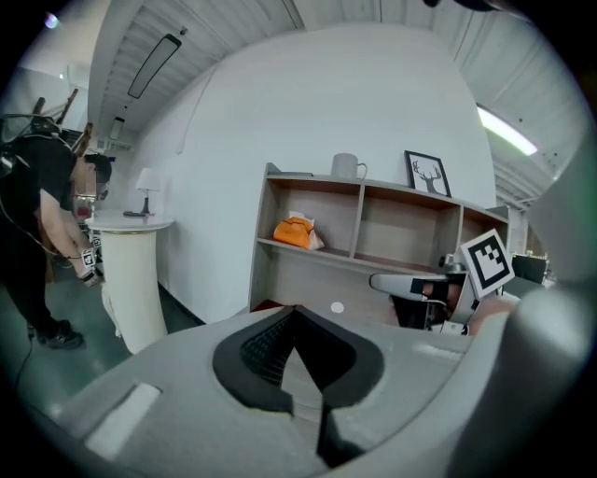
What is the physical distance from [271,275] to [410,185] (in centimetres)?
62.3

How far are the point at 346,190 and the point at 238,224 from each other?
500 mm

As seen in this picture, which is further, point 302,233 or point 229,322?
point 302,233

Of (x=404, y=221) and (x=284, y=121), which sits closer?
(x=404, y=221)

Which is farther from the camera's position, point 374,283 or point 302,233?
point 302,233

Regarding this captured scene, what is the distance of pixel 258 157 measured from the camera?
23.63 inches

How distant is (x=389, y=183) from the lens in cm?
43.6

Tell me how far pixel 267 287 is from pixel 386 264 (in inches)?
18.57

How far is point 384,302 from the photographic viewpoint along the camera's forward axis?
456mm

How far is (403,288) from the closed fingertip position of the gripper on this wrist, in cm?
13.2

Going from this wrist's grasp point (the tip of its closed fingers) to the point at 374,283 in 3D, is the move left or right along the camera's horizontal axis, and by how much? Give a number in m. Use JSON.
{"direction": "right", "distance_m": 0.103}

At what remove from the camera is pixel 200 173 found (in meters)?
0.75

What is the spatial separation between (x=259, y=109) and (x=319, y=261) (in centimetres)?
84.6

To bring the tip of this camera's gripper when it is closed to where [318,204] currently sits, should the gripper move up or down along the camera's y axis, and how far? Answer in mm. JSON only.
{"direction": "up", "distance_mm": 179}

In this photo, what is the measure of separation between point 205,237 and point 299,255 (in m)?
0.57

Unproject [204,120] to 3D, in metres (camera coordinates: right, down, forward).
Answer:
(-0.690, -0.874, 0.756)

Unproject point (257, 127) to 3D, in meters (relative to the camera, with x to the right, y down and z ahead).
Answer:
(-0.202, -0.567, 0.601)

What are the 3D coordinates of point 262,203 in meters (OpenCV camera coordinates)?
(-0.115, -0.113, 0.455)

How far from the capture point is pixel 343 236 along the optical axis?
49.9 centimetres

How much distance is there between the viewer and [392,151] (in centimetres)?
42.3

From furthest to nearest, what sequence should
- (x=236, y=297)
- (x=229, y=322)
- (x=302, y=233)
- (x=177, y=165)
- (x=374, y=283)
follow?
(x=177, y=165), (x=236, y=297), (x=302, y=233), (x=374, y=283), (x=229, y=322)

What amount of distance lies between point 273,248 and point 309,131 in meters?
0.53

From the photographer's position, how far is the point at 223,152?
678 millimetres

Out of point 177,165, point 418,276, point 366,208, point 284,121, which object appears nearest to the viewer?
point 418,276

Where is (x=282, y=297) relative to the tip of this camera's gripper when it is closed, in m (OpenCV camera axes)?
(-0.074, 0.208, 0.478)

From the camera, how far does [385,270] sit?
446 mm

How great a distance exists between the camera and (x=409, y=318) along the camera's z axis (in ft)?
0.52
